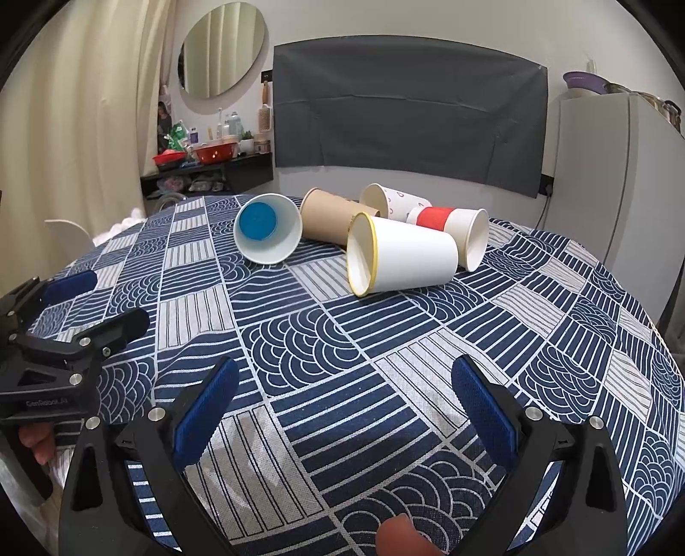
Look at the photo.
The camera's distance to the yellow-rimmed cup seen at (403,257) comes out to 207 mm.
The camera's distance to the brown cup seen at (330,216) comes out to 298 mm.
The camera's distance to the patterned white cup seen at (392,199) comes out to 310 mm.
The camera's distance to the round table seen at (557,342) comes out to 179 mm.
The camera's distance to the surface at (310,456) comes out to 115 mm.
